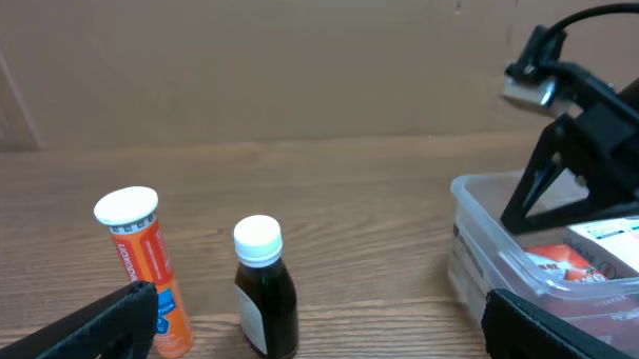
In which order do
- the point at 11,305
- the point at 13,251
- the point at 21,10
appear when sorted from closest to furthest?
1. the point at 11,305
2. the point at 13,251
3. the point at 21,10

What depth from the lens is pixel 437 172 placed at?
507mm

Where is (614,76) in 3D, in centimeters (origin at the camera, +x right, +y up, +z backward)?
(53.3, 18.7, -61.3)

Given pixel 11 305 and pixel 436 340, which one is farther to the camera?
pixel 11 305

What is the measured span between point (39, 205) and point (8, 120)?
0.750ft

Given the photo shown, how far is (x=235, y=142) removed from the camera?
60.6cm

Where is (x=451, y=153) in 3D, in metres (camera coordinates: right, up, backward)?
(0.218, 0.043, -0.563)

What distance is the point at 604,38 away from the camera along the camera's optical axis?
58.1cm

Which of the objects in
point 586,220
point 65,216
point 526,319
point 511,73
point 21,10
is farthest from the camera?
point 21,10

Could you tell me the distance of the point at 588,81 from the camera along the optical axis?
0.633ft

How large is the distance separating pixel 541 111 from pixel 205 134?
504 mm

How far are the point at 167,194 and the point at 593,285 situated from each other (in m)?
0.45

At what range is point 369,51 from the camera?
558mm

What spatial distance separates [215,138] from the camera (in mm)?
602

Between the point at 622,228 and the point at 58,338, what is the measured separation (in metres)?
0.42

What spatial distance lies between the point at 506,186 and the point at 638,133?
12.7cm

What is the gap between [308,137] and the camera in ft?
2.03

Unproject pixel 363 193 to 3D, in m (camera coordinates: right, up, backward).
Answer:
(0.058, -0.018, -0.459)

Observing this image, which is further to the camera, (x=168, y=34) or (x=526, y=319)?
(x=168, y=34)

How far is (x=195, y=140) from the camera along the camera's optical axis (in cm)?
60.1

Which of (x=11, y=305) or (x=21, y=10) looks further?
(x=21, y=10)

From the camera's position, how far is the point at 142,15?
0.50 meters

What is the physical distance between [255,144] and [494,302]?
0.54 m
